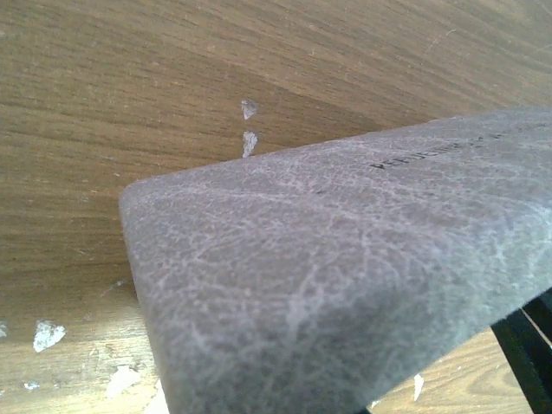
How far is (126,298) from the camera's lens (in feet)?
0.345

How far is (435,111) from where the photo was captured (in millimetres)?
152

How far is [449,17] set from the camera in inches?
5.82

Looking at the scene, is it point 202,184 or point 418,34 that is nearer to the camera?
point 202,184

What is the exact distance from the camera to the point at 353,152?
0.088m

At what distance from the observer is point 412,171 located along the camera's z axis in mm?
67

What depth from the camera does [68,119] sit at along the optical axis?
91 millimetres

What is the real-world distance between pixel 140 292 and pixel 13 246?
0.073m

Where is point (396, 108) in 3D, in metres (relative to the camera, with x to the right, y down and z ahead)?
(0.050, -0.041, 0.142)

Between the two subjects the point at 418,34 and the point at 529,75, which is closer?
the point at 418,34

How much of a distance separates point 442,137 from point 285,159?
0.047 m

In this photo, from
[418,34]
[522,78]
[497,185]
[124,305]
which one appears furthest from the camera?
[522,78]

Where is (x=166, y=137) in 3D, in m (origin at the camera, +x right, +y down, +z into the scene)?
(-0.033, -0.021, 0.103)

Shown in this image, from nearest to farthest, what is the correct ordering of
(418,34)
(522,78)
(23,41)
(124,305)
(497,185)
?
(497,185), (23,41), (124,305), (418,34), (522,78)

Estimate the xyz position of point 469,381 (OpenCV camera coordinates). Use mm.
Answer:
(114, 103, 198)

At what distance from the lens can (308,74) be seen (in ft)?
0.399

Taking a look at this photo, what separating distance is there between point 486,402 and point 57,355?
0.785 feet

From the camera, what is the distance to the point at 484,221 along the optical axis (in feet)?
0.145

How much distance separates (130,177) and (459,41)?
0.151 m

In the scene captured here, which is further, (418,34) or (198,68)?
(418,34)

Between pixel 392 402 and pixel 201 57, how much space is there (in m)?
0.179

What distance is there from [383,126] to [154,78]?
3.54 inches

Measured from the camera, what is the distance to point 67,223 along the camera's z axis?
95 mm
